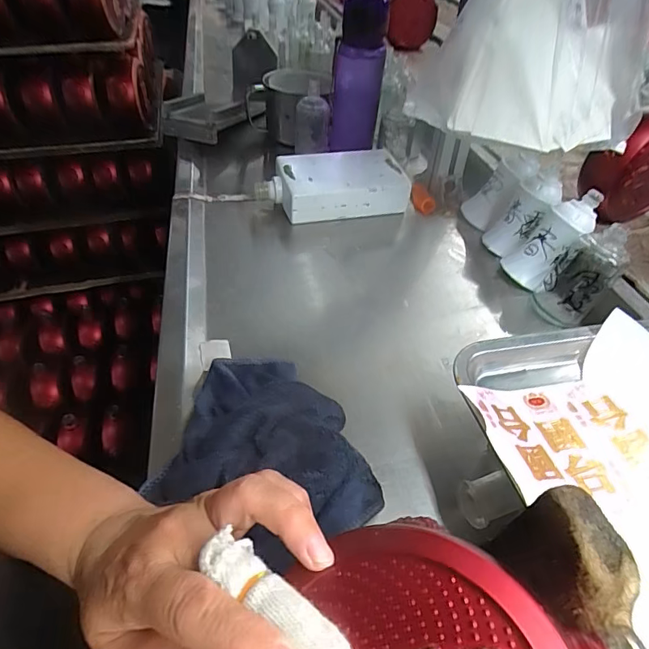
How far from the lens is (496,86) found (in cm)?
43.9

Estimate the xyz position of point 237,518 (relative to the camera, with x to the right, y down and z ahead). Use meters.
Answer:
(-0.039, 0.086, 0.199)

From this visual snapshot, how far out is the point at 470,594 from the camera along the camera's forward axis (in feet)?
0.557

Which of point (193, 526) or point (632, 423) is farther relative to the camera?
point (632, 423)

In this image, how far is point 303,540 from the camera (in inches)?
7.43

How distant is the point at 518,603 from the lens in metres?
0.165

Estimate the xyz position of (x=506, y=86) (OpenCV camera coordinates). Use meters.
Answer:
(0.177, -0.231, 0.435)

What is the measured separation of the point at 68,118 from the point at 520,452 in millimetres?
1027

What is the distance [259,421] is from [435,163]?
1.640 feet

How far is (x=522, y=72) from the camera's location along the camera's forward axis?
42.1 centimetres

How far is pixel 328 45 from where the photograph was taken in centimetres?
98.0

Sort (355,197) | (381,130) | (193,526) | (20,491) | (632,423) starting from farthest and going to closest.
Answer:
(381,130) → (355,197) → (632,423) → (20,491) → (193,526)

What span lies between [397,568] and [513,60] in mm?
453

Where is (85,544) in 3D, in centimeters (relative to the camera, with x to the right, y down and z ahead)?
(-12.6, 11.6, 23.5)

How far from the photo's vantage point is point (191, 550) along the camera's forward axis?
19.0 centimetres

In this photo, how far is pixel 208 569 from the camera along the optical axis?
0.176 m

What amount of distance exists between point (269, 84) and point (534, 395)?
68.2 cm

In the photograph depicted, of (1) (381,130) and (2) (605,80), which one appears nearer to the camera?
(2) (605,80)

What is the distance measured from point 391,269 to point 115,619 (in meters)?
0.593

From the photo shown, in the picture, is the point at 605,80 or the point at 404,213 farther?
the point at 404,213

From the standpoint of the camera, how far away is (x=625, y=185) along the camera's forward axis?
1.797ft

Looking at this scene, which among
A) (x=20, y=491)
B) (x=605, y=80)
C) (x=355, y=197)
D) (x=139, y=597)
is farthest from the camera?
(x=355, y=197)

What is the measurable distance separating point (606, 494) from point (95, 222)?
1.119 m
